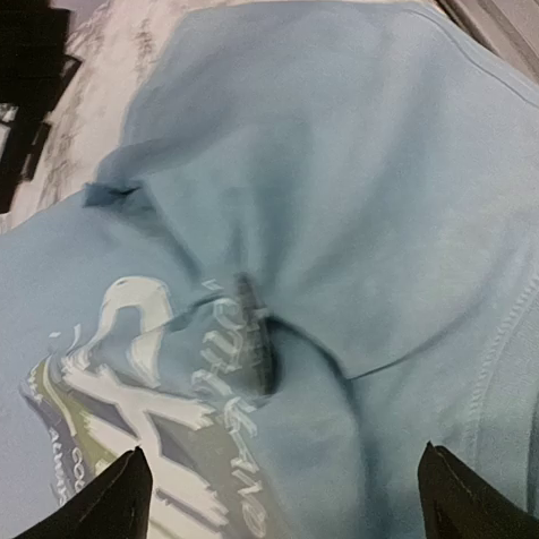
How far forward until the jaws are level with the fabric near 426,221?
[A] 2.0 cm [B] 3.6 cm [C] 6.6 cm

[C] 6.6 cm

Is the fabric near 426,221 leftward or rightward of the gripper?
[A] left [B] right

[B] right

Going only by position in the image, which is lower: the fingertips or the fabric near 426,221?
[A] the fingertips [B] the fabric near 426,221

[A] the fingertips

